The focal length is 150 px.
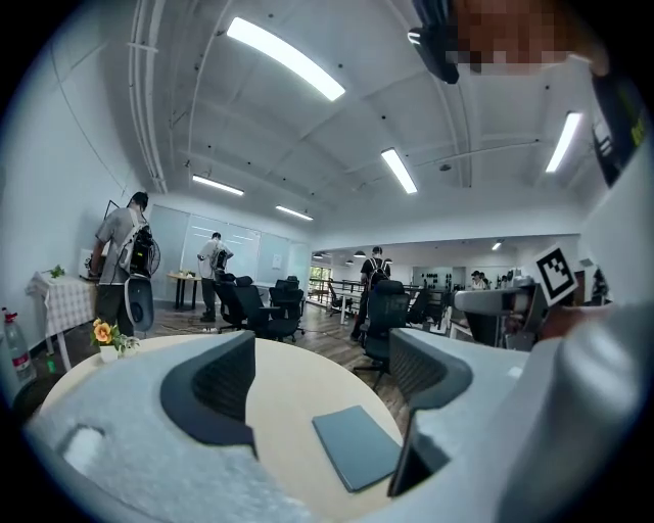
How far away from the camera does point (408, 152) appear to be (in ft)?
8.215

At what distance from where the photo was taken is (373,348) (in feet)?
4.535

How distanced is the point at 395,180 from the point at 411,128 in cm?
162.2

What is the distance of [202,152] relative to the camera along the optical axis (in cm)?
255.0

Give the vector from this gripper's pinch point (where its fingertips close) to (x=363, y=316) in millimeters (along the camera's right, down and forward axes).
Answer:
(655, 986, 2486)

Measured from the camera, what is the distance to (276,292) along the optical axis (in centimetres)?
218.1

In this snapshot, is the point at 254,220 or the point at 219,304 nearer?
the point at 219,304

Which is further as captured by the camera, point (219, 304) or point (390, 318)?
point (219, 304)

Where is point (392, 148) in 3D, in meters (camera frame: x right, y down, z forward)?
(0.873, -1.423, 1.673)

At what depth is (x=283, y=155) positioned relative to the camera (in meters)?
3.098

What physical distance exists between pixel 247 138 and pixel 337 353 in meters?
4.296

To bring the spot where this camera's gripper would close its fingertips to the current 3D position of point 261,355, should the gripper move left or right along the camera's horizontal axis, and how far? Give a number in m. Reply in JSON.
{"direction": "left", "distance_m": 0.298}

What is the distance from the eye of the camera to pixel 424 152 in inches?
93.92

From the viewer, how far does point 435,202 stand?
10.581 ft

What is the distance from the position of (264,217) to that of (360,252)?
11.201ft

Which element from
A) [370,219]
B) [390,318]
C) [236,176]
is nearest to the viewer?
[390,318]

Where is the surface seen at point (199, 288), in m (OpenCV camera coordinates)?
(-3.342, 0.824, 3.394)

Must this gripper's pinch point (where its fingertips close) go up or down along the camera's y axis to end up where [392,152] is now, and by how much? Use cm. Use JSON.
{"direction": "up", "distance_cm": 144.5}

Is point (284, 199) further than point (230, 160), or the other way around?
point (284, 199)

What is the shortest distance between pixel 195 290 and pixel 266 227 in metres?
2.814

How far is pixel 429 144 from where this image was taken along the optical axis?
2.168 meters

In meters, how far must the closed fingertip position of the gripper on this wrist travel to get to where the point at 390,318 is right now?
1.845

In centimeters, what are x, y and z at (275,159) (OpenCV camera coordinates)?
(-120.0, -233.5, 322.6)

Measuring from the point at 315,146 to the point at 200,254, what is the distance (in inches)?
125.39

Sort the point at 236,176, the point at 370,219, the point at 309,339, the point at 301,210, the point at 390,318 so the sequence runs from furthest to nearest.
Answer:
1. the point at 301,210
2. the point at 370,219
3. the point at 236,176
4. the point at 309,339
5. the point at 390,318

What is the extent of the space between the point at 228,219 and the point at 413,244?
17.000 feet

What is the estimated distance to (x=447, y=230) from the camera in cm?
299.7
